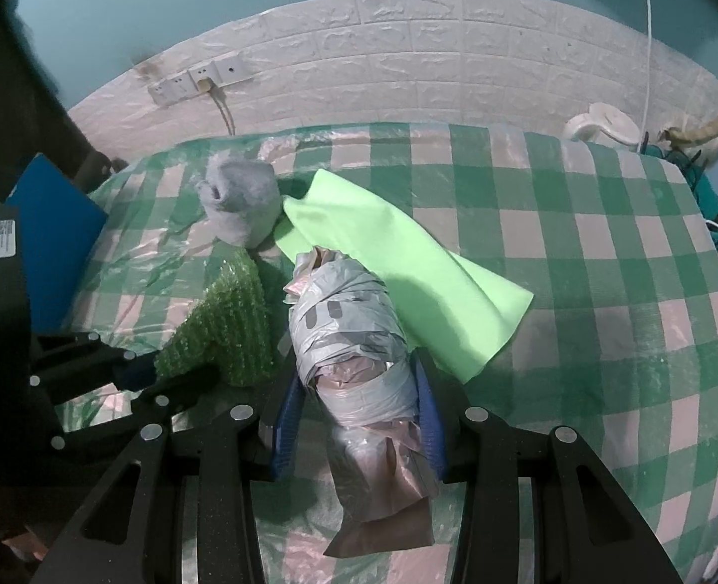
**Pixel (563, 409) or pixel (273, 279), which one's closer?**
Pixel (563, 409)

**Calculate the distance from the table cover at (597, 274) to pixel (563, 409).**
~9.1 cm

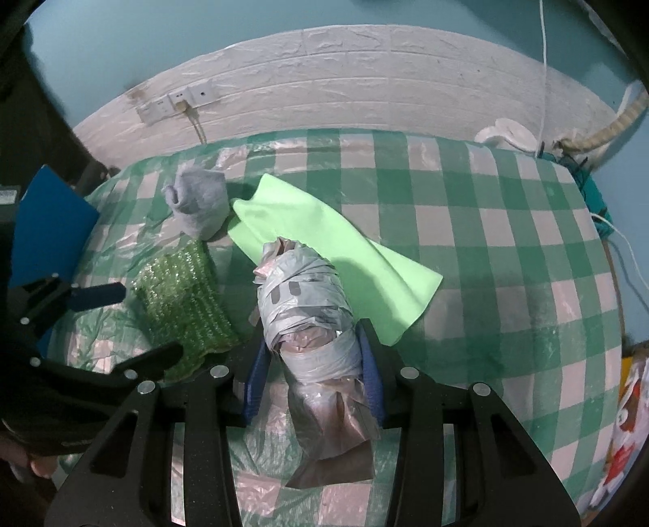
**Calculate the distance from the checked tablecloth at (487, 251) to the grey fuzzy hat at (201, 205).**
~22.7 cm

